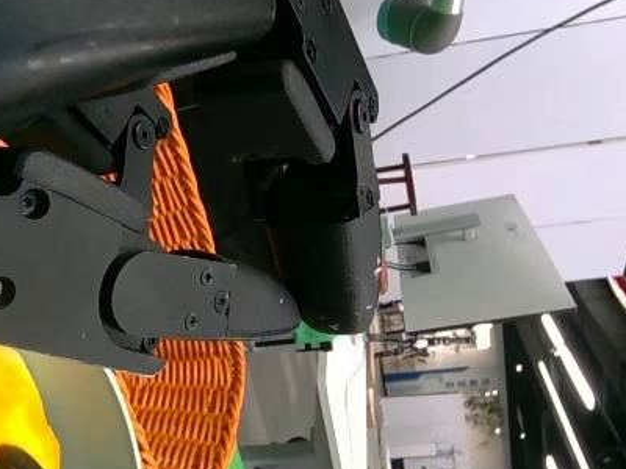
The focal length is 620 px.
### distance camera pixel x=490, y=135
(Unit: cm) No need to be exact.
About 200cm.

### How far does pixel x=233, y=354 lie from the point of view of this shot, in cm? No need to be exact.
Somewhere near 48cm.

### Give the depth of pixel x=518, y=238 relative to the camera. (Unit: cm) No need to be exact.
Approximately 146cm.

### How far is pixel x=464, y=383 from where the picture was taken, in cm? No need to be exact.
549cm.

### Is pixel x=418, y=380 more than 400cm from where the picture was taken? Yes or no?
yes

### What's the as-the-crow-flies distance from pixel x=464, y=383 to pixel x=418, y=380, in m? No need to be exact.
They're about 0.39m apart.

